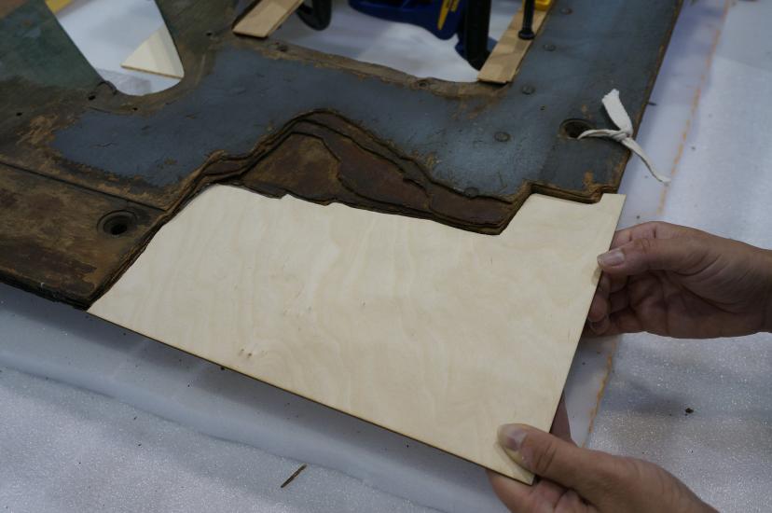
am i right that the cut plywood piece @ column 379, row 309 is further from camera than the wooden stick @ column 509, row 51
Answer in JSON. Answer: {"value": false}
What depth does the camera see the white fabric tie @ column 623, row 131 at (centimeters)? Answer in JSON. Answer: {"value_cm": 72.8}
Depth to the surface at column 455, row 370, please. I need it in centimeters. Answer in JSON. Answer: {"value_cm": 62.8}
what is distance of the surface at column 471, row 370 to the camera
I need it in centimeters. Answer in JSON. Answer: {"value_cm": 62.6}
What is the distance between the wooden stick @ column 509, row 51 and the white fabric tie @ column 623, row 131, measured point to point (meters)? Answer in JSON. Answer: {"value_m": 0.139}
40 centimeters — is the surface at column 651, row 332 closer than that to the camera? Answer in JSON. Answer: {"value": false}
